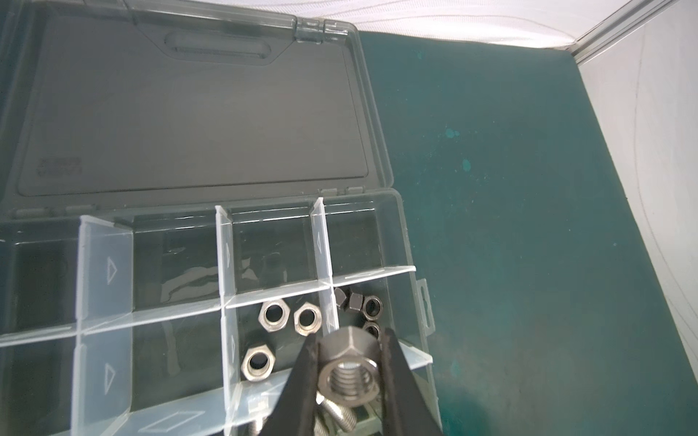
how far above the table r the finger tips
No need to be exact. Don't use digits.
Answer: fourteen centimetres
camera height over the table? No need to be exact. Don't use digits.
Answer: twenty-four centimetres
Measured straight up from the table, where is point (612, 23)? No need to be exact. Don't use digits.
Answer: four centimetres
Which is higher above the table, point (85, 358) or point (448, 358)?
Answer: point (85, 358)
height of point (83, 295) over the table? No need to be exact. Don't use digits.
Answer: six centimetres
